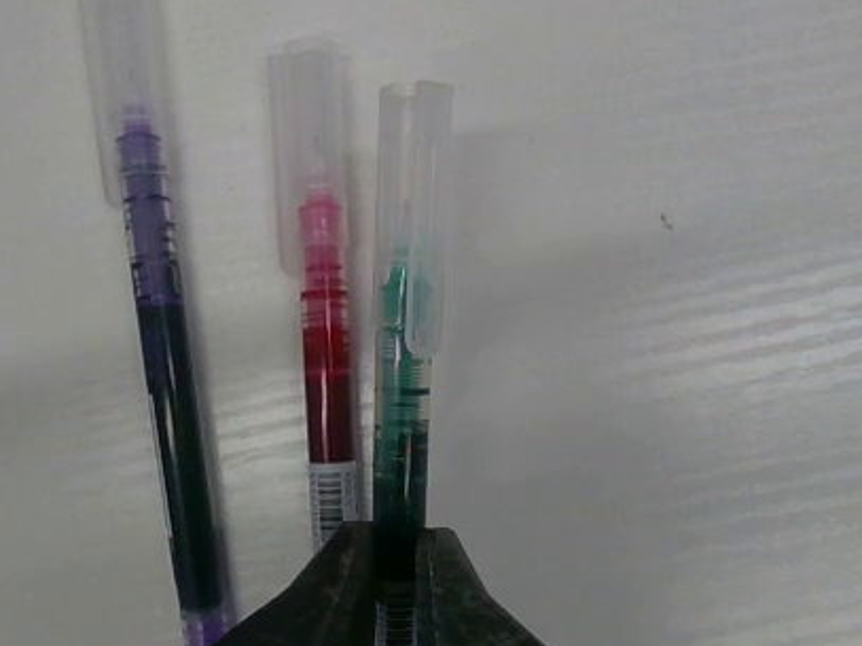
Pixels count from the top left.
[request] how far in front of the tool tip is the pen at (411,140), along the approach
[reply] 7 centimeters more.
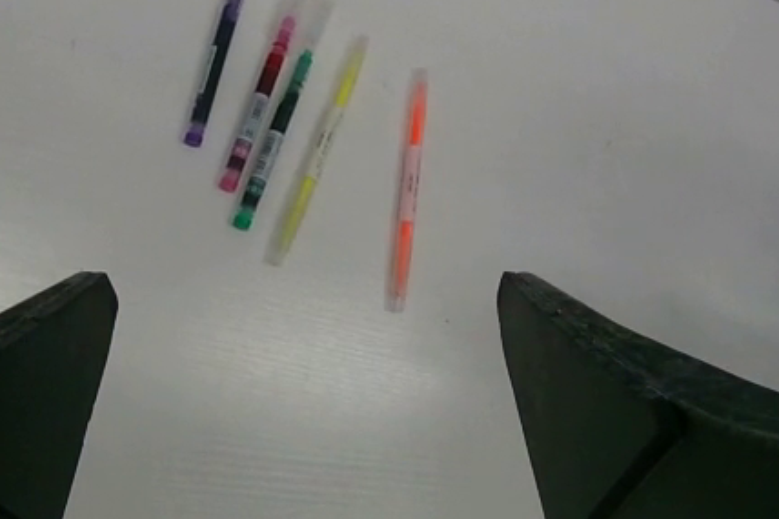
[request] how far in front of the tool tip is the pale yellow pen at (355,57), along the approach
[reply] 27 centimeters more.
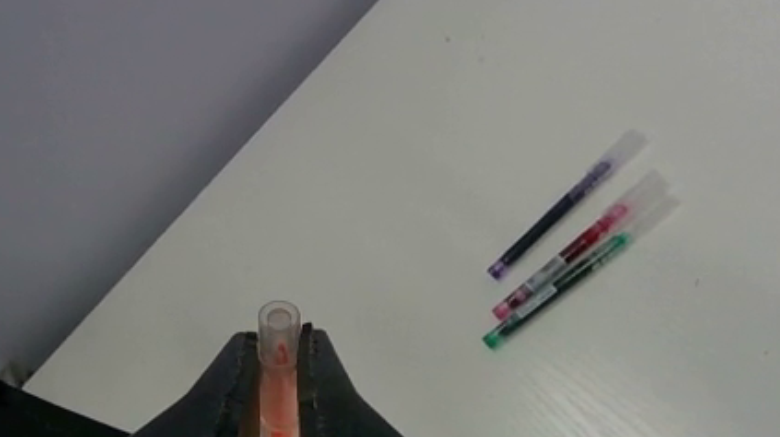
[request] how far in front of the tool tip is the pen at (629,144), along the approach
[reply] 30 centimeters more.
